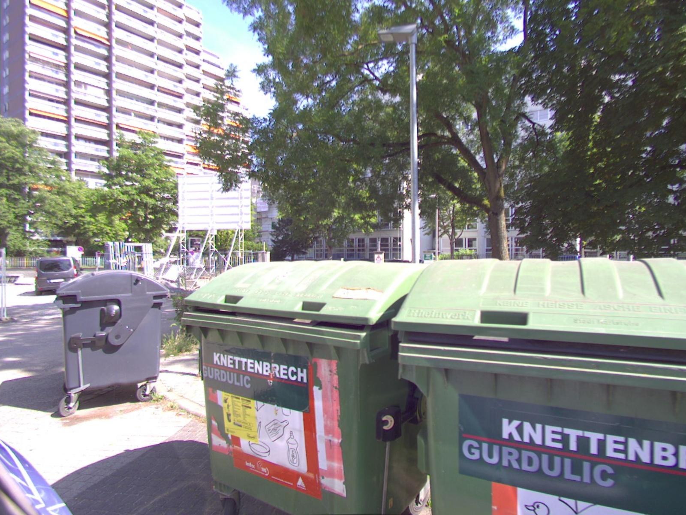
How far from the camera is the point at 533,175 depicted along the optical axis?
17009mm

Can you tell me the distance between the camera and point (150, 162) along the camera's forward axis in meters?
32.8

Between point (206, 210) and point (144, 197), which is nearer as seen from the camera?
point (206, 210)

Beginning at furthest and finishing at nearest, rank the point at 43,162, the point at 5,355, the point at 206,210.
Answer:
the point at 43,162 → the point at 206,210 → the point at 5,355

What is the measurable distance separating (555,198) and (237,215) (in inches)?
756

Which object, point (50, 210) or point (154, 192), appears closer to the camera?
point (154, 192)

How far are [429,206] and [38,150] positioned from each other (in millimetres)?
35322

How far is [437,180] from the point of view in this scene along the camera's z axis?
18.1m

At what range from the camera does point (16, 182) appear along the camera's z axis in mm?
39049

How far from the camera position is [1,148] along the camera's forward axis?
34112 millimetres

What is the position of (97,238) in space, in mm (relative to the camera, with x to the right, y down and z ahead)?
(-29602, -2241, 53025)

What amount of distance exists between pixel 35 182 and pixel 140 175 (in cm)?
1022

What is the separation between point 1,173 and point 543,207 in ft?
132

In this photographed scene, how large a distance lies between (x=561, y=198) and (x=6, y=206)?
134ft

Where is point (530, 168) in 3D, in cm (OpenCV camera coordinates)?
(852, -393, 1904)

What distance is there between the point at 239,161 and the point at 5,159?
1376 inches

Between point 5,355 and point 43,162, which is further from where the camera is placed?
point 43,162

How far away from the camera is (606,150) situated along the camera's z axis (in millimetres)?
14920

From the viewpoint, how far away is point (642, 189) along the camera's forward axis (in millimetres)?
12485

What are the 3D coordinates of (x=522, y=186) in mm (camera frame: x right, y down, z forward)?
(7452, -2859, 17479)

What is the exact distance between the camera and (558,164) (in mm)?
18531

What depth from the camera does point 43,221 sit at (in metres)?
34.9

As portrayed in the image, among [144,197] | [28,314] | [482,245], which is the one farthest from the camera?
[144,197]
